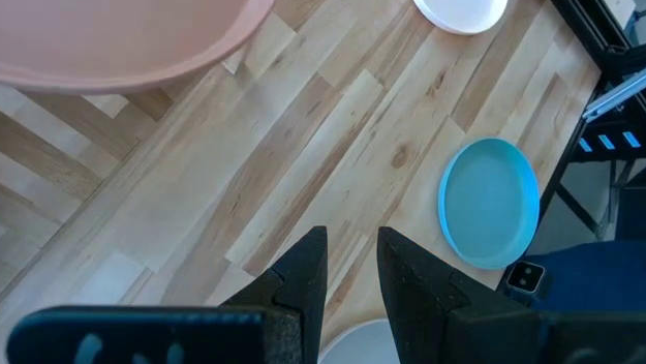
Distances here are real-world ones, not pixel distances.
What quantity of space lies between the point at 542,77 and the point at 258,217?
517 millimetres

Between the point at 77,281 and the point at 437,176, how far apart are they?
42.7 cm

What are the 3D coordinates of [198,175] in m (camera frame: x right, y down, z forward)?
(-0.128, -0.007, 0.347)

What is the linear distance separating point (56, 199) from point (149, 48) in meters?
0.087

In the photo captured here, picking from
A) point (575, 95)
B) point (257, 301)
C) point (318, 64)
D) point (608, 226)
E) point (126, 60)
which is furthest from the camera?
point (608, 226)

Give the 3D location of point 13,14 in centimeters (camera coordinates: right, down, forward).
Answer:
(-12.2, -6.6, 13.3)

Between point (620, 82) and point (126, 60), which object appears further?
point (620, 82)

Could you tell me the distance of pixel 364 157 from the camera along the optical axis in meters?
0.420

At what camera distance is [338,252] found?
0.403 meters

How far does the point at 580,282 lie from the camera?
465 millimetres

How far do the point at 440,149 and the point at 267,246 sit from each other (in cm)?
27.1

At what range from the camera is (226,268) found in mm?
355

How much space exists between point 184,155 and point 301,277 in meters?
0.308

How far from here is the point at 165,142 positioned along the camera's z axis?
1.102ft

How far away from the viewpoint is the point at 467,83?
19.14 inches

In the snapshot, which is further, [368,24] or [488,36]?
[488,36]

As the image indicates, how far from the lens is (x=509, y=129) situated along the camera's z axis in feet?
1.693

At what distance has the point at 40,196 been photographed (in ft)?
0.529

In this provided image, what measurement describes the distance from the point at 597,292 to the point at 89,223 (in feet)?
2.025

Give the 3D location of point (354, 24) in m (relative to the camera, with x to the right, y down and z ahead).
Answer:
(0.039, -0.197, 0.418)

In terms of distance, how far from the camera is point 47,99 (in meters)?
0.163

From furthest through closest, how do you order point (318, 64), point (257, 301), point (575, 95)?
point (575, 95)
point (318, 64)
point (257, 301)

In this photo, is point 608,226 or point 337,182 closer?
point 337,182
